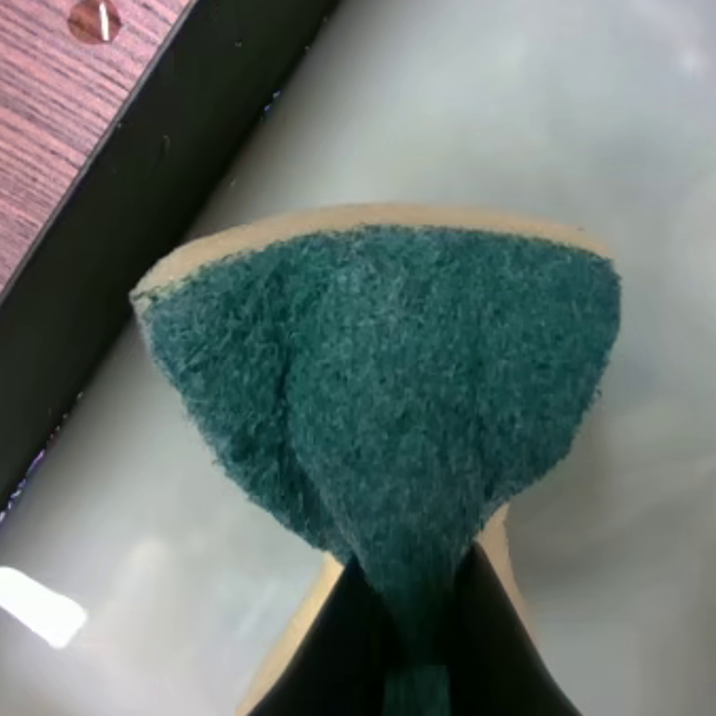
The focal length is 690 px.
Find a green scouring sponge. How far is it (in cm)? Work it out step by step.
Position in the image: (382, 335)
Edge pixels: (270, 509), (615, 275)
Span in the image = sqrt((615 - 270)**2 + (509 - 275)**2) = 417 px
True span ~ 4.9 cm
Distance = focal length * true span / span in the image = 690 * 4.9 / 417 = 8.1 cm
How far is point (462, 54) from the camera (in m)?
0.14
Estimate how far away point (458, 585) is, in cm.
8.0
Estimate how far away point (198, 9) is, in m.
0.10
